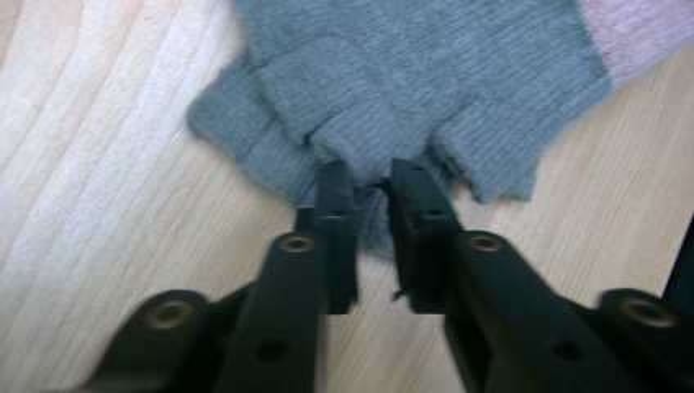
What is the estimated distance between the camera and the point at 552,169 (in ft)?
0.460

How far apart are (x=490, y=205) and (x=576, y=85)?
0.170 ft

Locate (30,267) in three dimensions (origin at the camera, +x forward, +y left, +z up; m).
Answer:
(0.104, 0.093, -0.021)

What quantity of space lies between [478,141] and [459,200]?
27 mm

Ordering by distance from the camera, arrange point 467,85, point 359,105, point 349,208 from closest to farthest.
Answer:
point 349,208 → point 359,105 → point 467,85

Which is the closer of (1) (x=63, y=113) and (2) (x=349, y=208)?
(2) (x=349, y=208)

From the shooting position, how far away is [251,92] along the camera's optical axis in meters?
0.114

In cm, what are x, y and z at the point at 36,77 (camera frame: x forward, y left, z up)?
(10.7, 9.4, 3.6)

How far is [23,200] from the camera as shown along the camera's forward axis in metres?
0.105

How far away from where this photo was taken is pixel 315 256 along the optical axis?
0.072 metres

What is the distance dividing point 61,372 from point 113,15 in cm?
11.0

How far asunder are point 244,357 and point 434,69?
98mm

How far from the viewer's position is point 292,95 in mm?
108

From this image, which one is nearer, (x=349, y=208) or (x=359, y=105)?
(x=349, y=208)

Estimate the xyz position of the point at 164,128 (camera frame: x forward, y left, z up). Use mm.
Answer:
(113, 59, 22)

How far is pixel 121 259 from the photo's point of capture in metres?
0.108

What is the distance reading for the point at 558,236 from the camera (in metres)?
0.139

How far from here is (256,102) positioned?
0.114 m

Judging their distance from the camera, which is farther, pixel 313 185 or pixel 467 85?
pixel 467 85

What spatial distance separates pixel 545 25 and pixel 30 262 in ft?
0.611

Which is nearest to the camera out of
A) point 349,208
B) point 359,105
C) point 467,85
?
point 349,208

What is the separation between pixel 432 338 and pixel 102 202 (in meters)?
0.118

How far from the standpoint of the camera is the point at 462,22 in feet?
0.417
